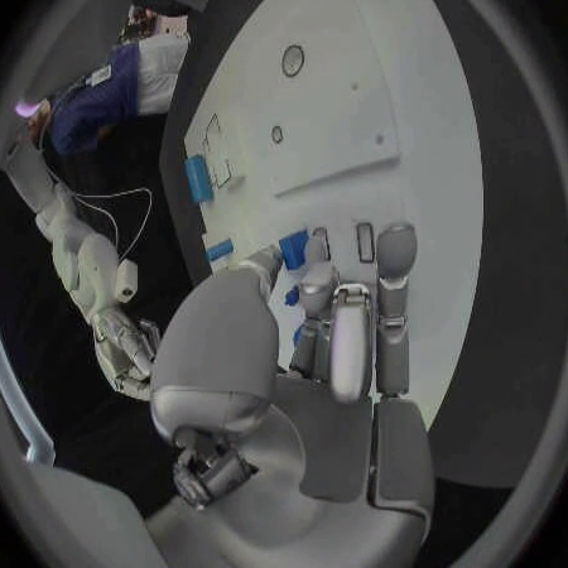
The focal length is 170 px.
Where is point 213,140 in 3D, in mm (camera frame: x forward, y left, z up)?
(173, 86, 141)

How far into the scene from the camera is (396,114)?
70mm

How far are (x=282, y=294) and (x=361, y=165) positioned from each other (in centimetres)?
15.3

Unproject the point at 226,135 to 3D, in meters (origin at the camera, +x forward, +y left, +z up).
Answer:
(0.157, 0.063, 0.131)

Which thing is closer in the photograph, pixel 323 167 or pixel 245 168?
pixel 323 167

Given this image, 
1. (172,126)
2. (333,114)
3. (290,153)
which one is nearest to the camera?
(333,114)

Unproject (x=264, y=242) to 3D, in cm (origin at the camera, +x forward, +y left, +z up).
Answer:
(20.0, 2.3, 3.9)

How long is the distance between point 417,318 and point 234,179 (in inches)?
8.31

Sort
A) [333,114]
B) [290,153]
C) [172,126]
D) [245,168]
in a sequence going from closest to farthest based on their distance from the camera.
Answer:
[333,114]
[290,153]
[245,168]
[172,126]

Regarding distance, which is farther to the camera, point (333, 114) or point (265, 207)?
point (265, 207)

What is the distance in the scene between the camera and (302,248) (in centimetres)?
14.0

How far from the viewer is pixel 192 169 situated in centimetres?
21.6

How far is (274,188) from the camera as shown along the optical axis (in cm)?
15.2

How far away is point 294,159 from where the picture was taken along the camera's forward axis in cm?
12.5

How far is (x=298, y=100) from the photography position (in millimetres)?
101

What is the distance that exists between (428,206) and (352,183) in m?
0.052

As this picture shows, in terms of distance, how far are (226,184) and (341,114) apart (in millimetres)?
145

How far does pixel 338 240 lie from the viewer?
128 millimetres

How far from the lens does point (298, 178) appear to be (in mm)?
130

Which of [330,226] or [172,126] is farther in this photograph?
[172,126]

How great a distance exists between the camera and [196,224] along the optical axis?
1.204 feet

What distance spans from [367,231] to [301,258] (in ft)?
0.179

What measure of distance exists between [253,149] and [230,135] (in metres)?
0.034
